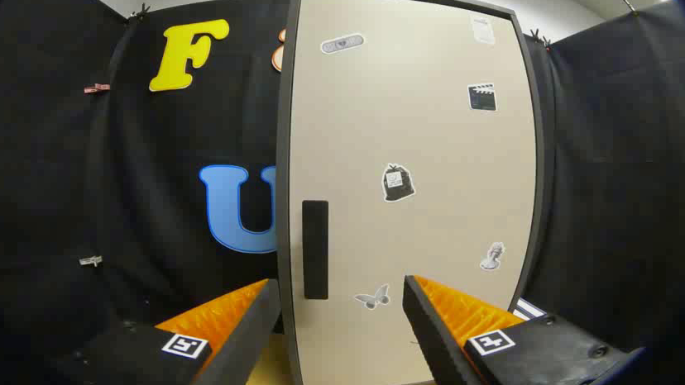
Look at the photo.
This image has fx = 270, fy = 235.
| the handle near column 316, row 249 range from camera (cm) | 34.0 |
